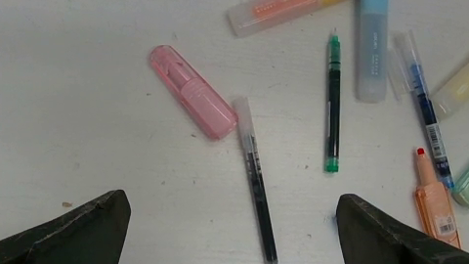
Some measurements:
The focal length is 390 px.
Query: distance camera the blue marker seen at (405, 41)
Answer in cm. Round it. Tell me briefly.
Result: Somewhere near 34 centimeters.
Query: Could you estimate how far the black pen seen at (246, 129) is from the camera (cm)? Round it. Tell me briefly.
Result: Maybe 30 centimeters.
Query: Give the true size of the pink marker seen at (214, 115) along its longest axis. Answer in cm. Round it. Tell me briefly.
Result: About 9 centimeters.
Query: With the gripper opened to 1 centimeter, will the pink marker seen at (214, 115) fit between the fingers? Answer yes or no.
Result: no
